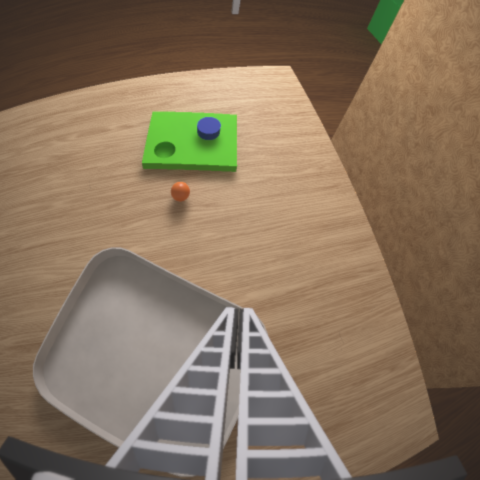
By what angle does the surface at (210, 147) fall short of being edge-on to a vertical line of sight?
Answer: 90°
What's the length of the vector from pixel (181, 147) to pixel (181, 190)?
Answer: 95 millimetres
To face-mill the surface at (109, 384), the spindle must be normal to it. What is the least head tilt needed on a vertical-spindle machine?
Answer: 0°
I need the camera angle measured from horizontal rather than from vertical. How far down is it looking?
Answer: 66°
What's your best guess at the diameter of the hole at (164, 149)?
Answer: 37 millimetres
